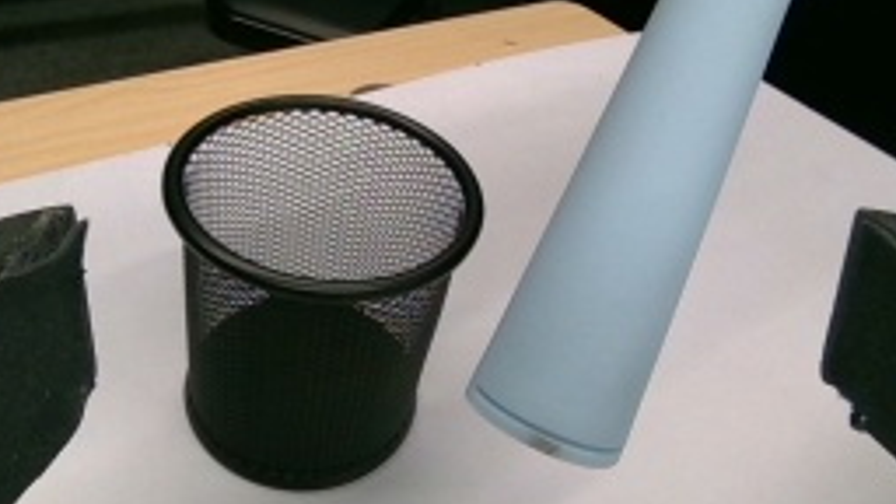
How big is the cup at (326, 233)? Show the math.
Real span: about 12.7 cm
Opposite edges: (311, 96), (353, 479)
Apparent span = sqrt((353 - 311)^2 + (479 - 96)^2) = 385 px
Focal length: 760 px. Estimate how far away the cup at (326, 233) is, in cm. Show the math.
Distance from the camera = focal length * real span / apparent span = 760 * 12.7 / 385 = 25.1 cm
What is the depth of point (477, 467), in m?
0.267
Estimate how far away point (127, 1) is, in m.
1.827
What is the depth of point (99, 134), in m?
0.410
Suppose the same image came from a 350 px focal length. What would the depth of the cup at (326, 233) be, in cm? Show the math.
Distance from the camera = focal length * real span / apparent span = 350 * 12.7 / 385 = 11.5 cm
